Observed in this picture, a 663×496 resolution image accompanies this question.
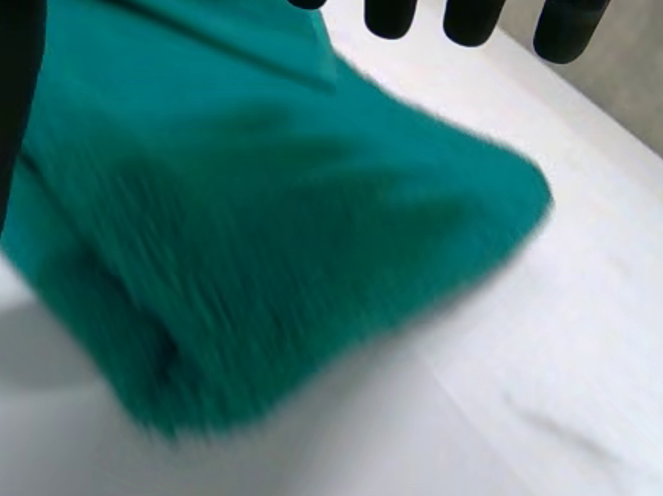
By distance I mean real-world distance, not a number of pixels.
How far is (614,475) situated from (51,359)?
0.18 m

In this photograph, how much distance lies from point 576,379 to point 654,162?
0.44 metres

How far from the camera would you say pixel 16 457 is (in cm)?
11.1

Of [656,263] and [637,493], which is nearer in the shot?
[637,493]

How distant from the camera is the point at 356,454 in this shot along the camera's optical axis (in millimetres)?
156

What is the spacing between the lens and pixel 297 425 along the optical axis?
0.15 metres

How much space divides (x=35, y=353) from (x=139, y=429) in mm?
29

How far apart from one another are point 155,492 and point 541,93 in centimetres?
52.8

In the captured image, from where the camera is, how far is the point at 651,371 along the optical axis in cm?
27.0

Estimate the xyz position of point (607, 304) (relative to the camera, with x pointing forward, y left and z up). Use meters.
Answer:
(0.295, -0.130, -0.027)

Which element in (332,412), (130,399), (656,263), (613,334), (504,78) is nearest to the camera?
(130,399)

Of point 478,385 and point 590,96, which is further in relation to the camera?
point 590,96

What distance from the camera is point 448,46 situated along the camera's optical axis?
51.0 centimetres

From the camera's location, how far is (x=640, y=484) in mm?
209

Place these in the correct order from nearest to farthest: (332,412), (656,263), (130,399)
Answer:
(130,399), (332,412), (656,263)

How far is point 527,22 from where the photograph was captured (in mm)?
693

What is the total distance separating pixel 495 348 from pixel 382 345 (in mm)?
53

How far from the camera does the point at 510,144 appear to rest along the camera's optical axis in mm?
396

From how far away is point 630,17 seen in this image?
0.63 metres

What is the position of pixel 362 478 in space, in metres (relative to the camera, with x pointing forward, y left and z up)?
(0.151, -0.008, -0.058)

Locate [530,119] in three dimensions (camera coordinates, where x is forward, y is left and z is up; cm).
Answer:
(46.9, -15.0, 9.8)

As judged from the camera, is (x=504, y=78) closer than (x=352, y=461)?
No

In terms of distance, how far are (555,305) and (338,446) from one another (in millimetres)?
150
